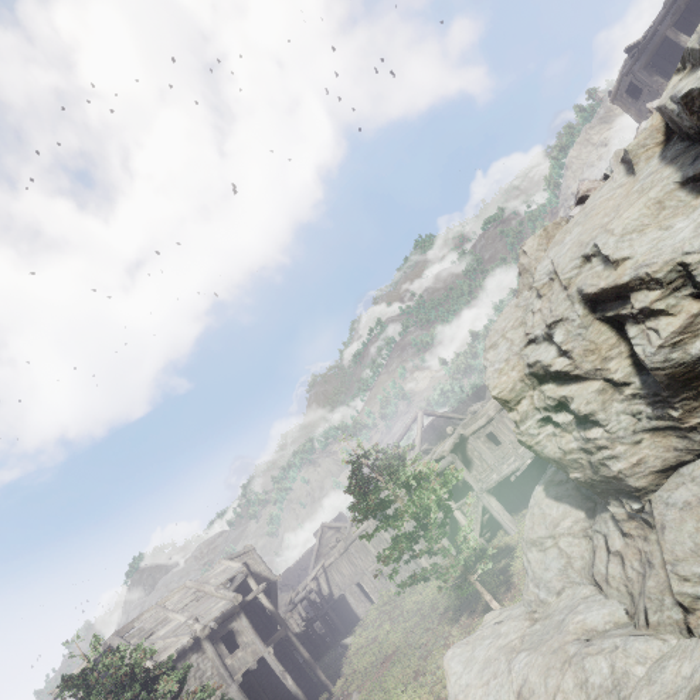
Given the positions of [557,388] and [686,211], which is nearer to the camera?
[686,211]

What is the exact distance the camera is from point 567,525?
9131mm

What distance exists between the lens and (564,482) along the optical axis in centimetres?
992

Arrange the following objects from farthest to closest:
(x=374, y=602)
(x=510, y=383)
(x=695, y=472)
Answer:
(x=374, y=602), (x=510, y=383), (x=695, y=472)

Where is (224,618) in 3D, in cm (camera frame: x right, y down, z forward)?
(-655, 1418, 2297)

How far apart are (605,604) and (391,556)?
7.95 meters

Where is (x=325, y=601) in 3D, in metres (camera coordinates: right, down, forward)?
(-2.04, 21.46, 37.09)

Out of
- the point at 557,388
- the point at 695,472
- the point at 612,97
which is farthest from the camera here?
the point at 612,97

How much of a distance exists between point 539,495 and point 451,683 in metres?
4.61

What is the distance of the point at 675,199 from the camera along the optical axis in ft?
18.1

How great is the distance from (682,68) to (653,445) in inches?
185

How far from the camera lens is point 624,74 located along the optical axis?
27845mm

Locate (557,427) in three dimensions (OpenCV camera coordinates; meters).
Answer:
(3.68, 1.40, 7.88)

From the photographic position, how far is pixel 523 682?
7209 millimetres

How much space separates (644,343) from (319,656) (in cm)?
4250

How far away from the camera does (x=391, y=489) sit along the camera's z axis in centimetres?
1593

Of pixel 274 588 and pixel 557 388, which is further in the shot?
pixel 274 588

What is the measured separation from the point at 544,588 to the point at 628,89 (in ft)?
103

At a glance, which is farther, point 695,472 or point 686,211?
point 695,472

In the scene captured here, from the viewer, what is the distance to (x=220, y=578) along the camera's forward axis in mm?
26839

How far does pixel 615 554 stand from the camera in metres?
7.45

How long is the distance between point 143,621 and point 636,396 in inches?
1123

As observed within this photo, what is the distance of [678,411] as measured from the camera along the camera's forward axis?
19.0 feet
